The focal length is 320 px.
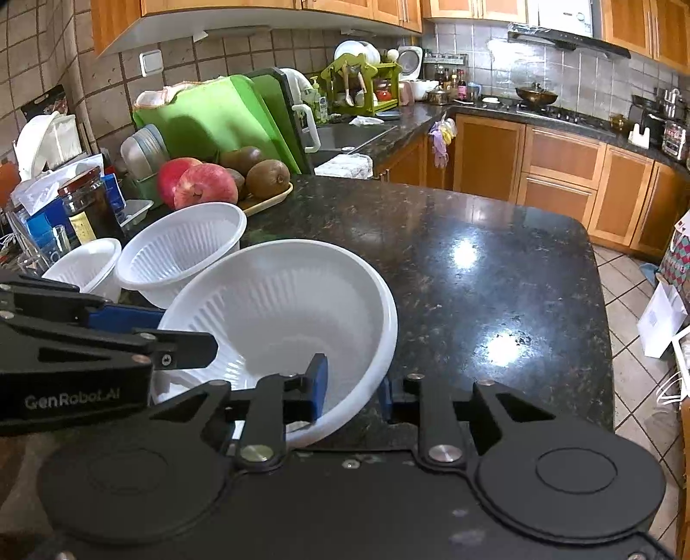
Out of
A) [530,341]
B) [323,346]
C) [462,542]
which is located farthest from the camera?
[530,341]

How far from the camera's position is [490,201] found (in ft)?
1.208

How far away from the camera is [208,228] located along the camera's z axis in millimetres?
287

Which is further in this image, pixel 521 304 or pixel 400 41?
pixel 400 41

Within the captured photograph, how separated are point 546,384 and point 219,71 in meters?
1.364

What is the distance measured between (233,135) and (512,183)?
204.9 centimetres

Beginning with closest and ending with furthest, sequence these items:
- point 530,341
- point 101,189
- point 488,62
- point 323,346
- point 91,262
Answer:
point 323,346 → point 530,341 → point 91,262 → point 101,189 → point 488,62

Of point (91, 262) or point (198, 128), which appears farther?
point (198, 128)

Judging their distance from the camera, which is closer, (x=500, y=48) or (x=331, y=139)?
(x=331, y=139)

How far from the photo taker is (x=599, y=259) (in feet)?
5.810

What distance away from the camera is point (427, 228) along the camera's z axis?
1.068 feet

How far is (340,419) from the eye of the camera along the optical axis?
9.9cm

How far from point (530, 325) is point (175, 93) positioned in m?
0.629

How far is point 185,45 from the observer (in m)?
0.798

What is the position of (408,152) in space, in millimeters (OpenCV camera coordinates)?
(246, -565, 1308)

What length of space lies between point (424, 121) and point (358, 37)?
0.879 meters

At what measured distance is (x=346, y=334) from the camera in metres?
0.163

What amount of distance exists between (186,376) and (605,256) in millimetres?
2540

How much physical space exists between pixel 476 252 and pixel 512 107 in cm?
220.6

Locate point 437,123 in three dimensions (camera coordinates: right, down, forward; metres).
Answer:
(0.475, -0.878, 1.584)

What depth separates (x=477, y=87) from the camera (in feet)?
6.640

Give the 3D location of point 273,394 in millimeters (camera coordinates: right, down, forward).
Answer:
(-21, 30, 81)

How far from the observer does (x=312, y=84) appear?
4.761 feet
